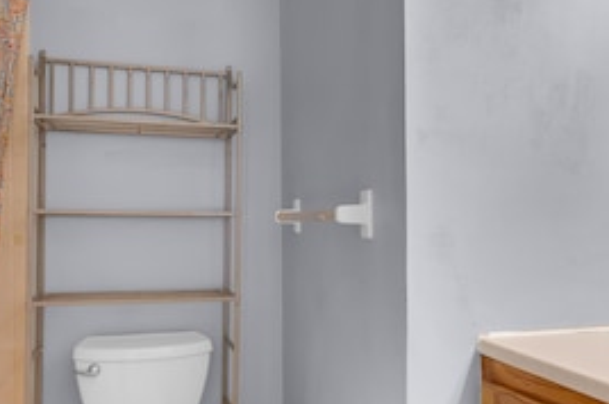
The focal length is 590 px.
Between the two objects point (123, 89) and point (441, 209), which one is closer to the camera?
point (441, 209)

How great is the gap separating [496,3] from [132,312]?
60.3 inches

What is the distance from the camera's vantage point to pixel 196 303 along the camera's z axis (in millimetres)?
2103

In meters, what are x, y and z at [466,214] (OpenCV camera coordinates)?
(0.34, 0.03, 1.25)

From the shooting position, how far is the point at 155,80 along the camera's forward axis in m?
2.17

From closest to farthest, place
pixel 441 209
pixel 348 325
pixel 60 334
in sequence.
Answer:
pixel 441 209, pixel 348 325, pixel 60 334

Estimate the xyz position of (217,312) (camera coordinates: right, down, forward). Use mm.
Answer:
(-322, 409, 2164)

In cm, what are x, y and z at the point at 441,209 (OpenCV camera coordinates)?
(29, 2, 124)

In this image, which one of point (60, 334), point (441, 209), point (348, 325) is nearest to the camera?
point (441, 209)

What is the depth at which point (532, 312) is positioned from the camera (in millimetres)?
1289

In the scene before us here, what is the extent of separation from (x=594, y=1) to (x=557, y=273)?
2.03 ft

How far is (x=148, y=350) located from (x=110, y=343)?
154 millimetres

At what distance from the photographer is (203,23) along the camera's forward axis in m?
2.21

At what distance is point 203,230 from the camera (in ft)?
7.16

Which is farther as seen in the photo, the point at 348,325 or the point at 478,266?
the point at 348,325

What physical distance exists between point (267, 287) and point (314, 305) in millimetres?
431

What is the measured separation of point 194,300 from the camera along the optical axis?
2.01 meters

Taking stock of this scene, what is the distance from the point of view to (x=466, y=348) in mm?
1246

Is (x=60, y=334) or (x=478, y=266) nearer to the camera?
(x=478, y=266)

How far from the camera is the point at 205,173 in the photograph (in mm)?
2183

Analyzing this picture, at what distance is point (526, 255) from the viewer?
1.29 meters

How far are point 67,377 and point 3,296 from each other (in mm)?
354

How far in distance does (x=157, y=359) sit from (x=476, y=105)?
123 cm
